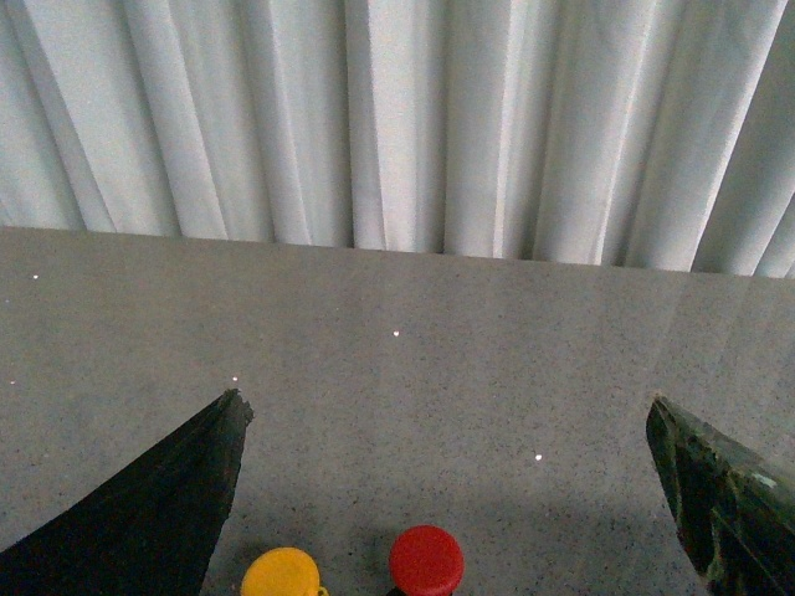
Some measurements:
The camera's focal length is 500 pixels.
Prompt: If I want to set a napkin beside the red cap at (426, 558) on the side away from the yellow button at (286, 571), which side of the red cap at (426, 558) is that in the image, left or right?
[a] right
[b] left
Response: [a]

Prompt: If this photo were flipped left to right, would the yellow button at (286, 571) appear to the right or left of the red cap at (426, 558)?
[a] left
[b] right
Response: [b]

